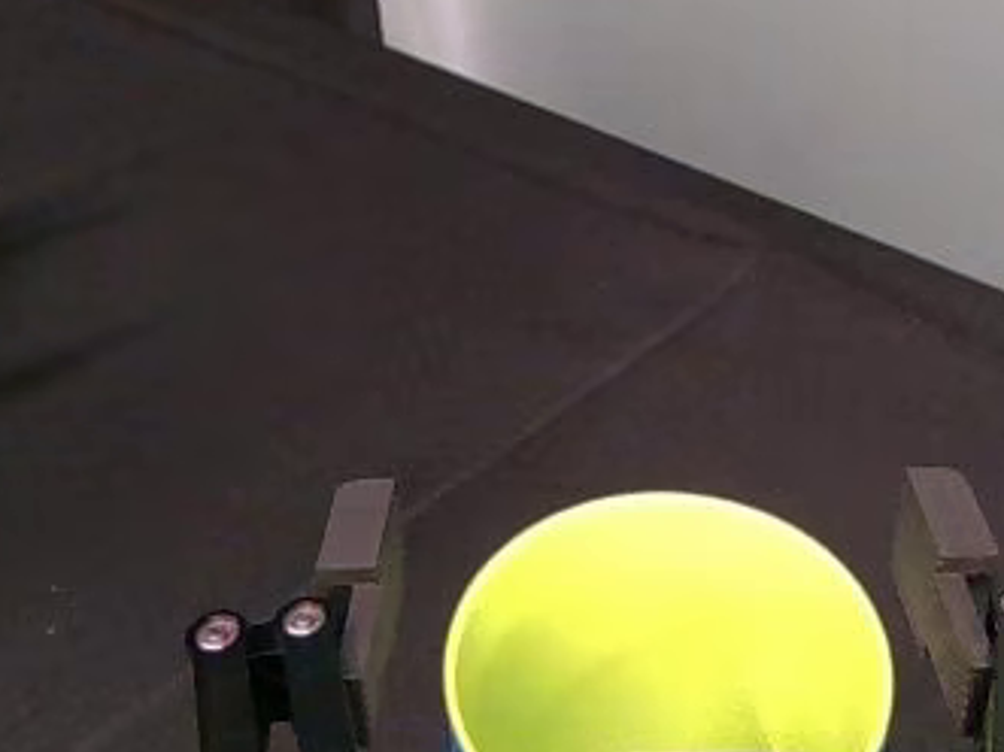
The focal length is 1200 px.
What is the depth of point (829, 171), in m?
0.801
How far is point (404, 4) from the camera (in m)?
1.027
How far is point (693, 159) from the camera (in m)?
0.895
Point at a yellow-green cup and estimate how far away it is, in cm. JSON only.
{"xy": [644, 623], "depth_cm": 20.9}
